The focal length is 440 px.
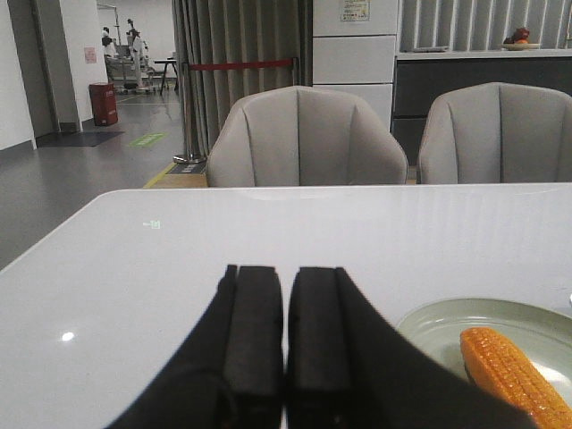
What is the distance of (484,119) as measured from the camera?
1139 millimetres

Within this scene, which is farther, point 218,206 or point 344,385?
point 218,206

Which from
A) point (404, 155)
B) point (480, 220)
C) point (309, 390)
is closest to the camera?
point (309, 390)

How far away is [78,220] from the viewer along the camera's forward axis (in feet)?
2.34

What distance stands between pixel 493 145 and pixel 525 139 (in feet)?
0.24

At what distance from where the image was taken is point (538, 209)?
28.87 inches

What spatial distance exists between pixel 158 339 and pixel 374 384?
411mm

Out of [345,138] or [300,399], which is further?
[345,138]

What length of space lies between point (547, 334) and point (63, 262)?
568mm

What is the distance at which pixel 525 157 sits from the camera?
112.8cm

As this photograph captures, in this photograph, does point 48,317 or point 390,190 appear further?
point 390,190

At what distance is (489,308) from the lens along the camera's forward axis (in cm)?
42.7

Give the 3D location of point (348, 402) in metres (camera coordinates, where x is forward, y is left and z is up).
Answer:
(0.074, -0.010, -0.035)

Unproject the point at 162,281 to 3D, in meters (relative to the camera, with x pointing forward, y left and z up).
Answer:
(0.541, 0.153, -0.107)

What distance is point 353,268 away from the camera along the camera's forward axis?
0.56 m

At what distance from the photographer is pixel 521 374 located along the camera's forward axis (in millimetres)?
313

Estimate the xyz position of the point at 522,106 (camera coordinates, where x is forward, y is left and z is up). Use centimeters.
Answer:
(112.9, -60.2, 22.4)

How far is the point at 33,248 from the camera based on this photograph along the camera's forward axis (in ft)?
2.05

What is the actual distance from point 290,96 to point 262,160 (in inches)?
7.50

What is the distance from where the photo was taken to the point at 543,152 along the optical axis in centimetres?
111.1

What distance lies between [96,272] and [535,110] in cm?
107.8

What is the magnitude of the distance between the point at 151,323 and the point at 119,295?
0.263 ft

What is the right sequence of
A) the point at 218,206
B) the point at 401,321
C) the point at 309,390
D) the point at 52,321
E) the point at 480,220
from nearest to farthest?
the point at 309,390 → the point at 401,321 → the point at 52,321 → the point at 480,220 → the point at 218,206
